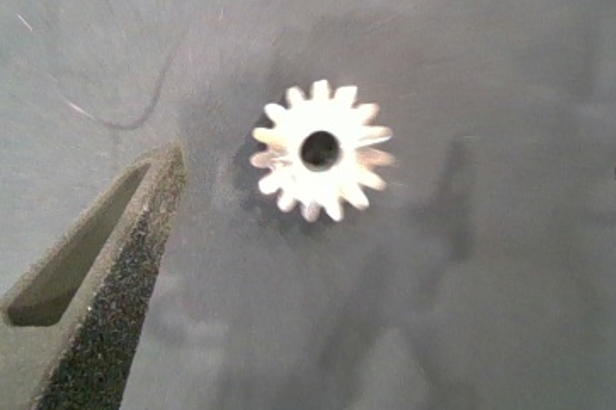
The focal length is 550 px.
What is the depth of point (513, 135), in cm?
23.4
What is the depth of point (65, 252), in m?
0.090
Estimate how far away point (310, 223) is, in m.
0.230
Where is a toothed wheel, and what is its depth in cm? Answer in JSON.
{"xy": [320, 157], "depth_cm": 20.7}
